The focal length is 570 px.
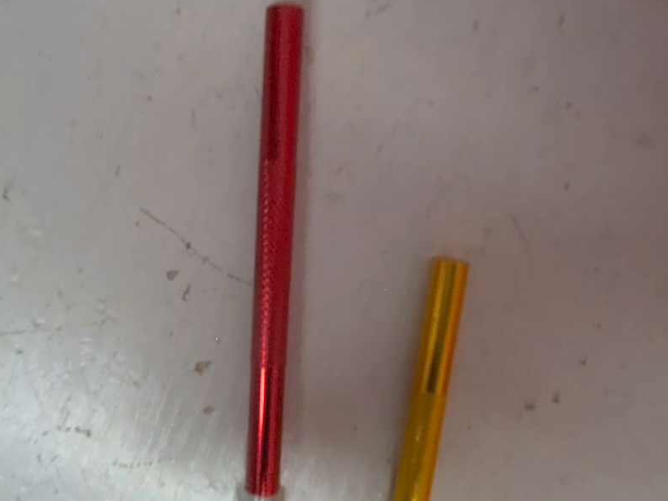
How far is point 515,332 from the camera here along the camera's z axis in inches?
5.30

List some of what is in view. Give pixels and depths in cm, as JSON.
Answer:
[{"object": "counter", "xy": [26, 396], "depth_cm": 12.0}]

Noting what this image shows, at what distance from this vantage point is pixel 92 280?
12.0 centimetres

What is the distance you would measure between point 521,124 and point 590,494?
0.275 feet

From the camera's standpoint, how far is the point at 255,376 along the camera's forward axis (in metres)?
0.124

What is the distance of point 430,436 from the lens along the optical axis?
0.129 metres

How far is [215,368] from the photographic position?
4.95 inches

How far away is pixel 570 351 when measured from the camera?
0.137 m

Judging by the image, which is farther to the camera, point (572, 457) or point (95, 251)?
point (572, 457)

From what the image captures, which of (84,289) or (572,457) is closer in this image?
(84,289)

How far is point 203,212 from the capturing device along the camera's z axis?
121mm

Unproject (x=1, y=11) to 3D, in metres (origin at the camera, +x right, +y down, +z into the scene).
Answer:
(-0.068, -0.045, 0.111)

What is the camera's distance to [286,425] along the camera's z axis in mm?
129

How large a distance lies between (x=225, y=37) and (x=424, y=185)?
51 millimetres

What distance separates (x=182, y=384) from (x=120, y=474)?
0.025 metres

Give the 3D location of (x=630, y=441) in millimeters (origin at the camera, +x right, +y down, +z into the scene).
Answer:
(69, 43, 142)
